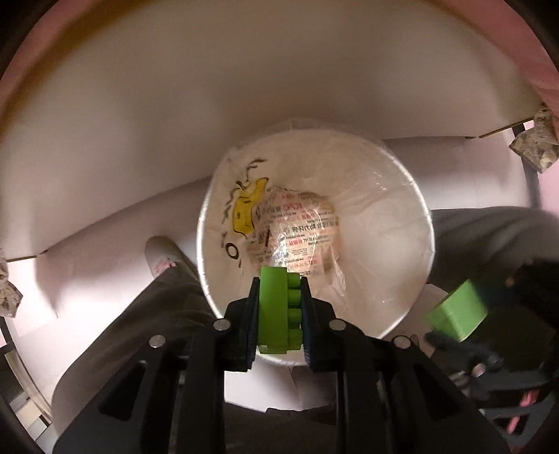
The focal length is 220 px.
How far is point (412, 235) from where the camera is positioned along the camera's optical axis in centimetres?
23.6

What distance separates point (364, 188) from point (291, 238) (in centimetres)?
21.4

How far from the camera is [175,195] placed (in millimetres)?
449

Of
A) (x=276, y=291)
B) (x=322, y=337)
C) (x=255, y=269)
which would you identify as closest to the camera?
(x=322, y=337)

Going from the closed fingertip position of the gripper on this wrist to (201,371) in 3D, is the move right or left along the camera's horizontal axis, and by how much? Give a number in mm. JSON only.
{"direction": "left", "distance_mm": 24}

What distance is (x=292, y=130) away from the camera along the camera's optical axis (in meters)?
0.18

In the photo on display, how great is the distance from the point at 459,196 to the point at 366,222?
0.48 meters

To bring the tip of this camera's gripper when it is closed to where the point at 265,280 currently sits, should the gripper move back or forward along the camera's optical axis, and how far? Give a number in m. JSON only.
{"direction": "back", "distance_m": 0.027}

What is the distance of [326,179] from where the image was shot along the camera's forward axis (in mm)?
317

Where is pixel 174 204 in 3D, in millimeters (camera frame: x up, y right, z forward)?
(64, -250, 450)

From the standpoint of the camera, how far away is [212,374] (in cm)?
5.1

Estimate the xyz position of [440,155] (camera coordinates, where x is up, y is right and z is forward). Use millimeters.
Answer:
(236, 490, 498)

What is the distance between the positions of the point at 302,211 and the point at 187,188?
0.27 m

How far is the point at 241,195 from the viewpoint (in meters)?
0.28

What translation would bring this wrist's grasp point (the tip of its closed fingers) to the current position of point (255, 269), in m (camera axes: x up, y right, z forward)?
(-0.030, -0.046, 0.236)

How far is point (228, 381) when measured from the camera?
0.51 m

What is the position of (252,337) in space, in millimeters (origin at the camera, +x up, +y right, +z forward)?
(-41, -12, 77)

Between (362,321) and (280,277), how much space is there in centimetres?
19.6

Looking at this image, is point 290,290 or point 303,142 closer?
point 290,290

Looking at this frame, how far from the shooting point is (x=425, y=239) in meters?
0.21

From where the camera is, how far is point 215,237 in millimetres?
223

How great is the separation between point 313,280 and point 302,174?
0.705 feet

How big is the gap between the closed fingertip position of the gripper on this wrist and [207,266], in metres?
0.10

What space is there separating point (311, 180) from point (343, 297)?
0.625ft

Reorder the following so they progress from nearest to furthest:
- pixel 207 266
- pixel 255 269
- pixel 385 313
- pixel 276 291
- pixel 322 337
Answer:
1. pixel 322 337
2. pixel 276 291
3. pixel 207 266
4. pixel 385 313
5. pixel 255 269

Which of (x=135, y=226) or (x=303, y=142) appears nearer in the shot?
(x=303, y=142)

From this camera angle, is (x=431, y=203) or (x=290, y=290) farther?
(x=431, y=203)
